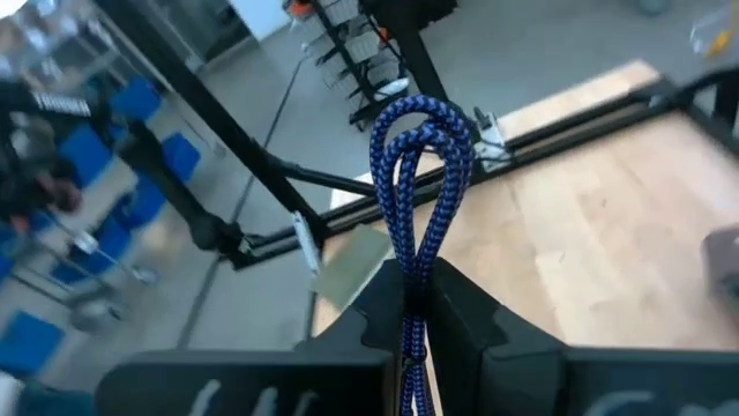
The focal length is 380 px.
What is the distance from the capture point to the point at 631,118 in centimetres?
65.2

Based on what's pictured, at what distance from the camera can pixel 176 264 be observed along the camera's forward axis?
3080 mm

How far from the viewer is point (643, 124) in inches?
25.45

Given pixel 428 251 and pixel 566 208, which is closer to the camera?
pixel 428 251

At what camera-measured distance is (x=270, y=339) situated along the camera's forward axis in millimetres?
1975

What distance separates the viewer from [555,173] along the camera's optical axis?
2.207ft

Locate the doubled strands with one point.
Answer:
(412, 277)

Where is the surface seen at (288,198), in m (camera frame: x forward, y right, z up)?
(0.786, -0.174, 0.025)

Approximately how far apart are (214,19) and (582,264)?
6.488m

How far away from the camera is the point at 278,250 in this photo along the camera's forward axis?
92.6 centimetres

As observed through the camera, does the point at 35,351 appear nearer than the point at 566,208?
No

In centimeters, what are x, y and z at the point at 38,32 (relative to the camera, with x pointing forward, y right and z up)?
(321.3, -288.8, 154.2)

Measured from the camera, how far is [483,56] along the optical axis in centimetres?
283.6

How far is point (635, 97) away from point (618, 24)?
6.974 ft

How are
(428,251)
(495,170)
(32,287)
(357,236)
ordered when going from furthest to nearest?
(32,287)
(357,236)
(495,170)
(428,251)

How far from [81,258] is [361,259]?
3224 mm

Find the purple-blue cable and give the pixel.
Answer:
(404, 186)

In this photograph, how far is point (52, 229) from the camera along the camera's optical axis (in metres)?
2.834

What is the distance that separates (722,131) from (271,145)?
140.39 inches
